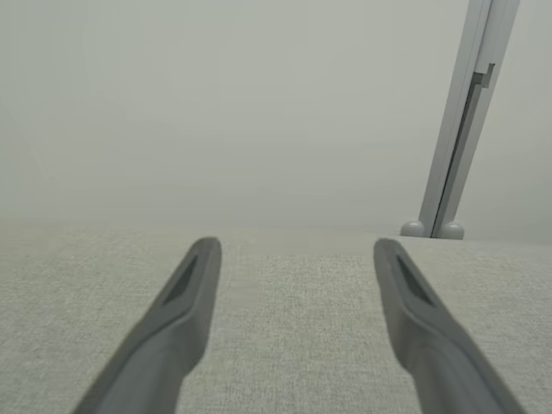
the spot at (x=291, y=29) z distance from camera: 56.3 centimeters
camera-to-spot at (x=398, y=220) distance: 67.9 centimeters
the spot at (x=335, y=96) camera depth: 59.7 centimeters
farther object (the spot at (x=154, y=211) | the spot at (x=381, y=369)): the spot at (x=154, y=211)
